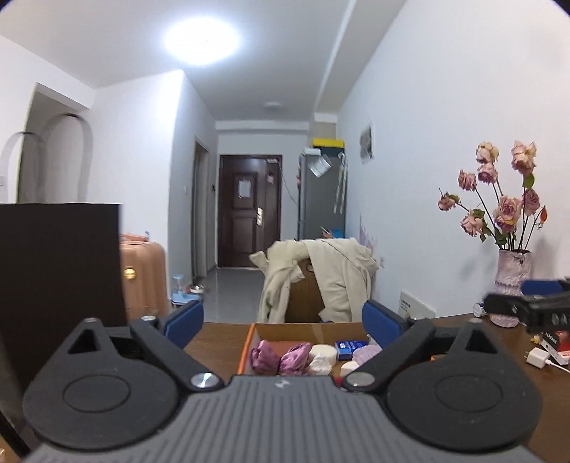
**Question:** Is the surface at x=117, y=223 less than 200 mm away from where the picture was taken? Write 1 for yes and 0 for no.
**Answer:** 0

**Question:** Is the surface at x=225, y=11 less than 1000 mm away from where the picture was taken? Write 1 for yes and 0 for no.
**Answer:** 0

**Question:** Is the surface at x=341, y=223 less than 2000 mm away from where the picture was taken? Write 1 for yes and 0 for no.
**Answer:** 0

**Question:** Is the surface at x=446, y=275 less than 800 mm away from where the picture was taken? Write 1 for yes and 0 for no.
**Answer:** 0

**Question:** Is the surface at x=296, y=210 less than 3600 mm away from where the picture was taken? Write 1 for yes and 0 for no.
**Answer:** 0

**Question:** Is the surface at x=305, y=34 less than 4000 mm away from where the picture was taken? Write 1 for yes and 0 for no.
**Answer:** 1

